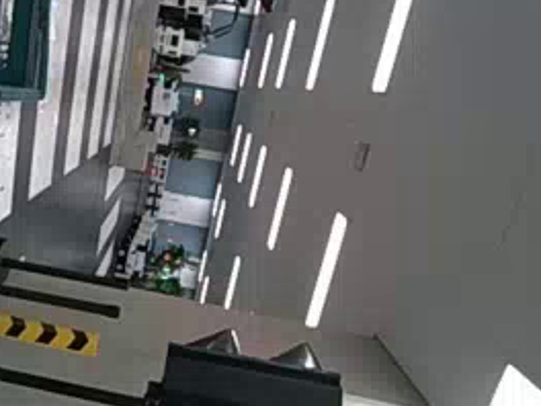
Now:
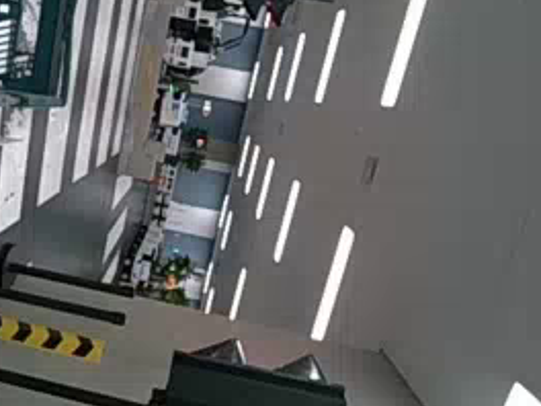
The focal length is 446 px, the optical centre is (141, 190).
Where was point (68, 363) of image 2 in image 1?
[64, 358]
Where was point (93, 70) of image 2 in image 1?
[81, 61]
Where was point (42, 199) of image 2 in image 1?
[33, 192]
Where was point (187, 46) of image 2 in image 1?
[177, 34]
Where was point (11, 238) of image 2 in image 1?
[3, 232]
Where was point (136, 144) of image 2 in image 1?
[127, 135]
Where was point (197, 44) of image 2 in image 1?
[187, 32]
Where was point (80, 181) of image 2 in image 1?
[72, 173]
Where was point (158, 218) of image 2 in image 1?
[152, 208]
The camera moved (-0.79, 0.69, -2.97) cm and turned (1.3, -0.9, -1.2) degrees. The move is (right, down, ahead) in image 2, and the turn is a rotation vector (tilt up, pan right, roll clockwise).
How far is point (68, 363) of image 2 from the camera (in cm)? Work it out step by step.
Match in image 1: (64, 358)
Lens distortion: small
Corrected for the turn = (64, 358) rotated by (-1.3, 0.9, 1.2) degrees = (67, 368)
Shift in y = 368 - 363 = 5 px, too small to triangulate
Estimated depth ~ 263.8 cm
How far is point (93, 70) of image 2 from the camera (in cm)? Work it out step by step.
Match in image 1: (81, 61)
Lens distortion: small
Corrected for the turn = (81, 61) rotated by (-1.3, 0.9, 1.2) degrees = (91, 71)
Shift in x = 91 - 93 = -2 px, too small to triangulate
Estimated depth ~ 424.1 cm
